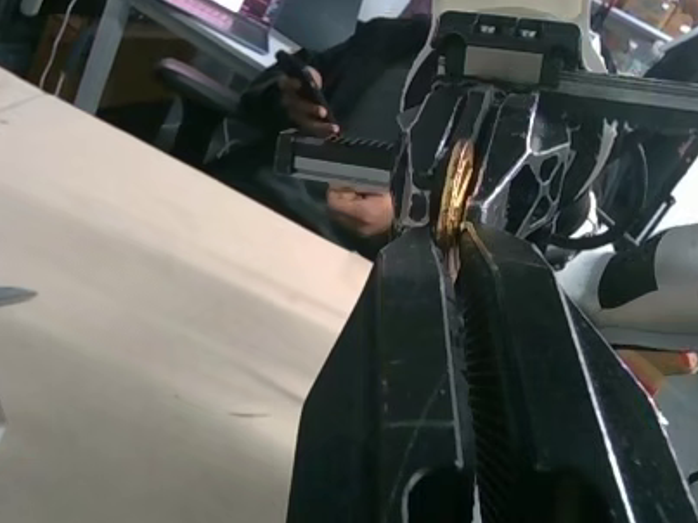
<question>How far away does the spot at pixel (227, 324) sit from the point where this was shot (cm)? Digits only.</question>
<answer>46.1</answer>
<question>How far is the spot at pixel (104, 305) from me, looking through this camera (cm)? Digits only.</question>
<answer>41.4</answer>
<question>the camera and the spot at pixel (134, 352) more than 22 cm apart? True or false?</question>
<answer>true</answer>
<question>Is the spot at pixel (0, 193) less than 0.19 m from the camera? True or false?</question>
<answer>false</answer>
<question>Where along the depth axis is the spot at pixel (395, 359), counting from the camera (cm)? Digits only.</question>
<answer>6.6</answer>
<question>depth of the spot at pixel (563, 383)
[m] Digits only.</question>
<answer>0.063</answer>
